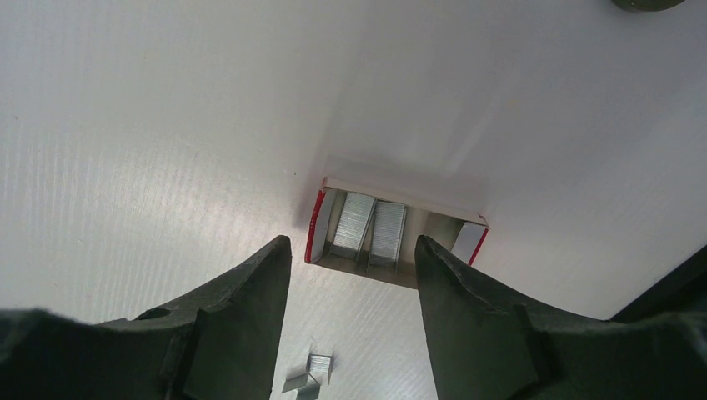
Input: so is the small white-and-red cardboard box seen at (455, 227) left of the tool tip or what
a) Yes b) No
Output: b) No
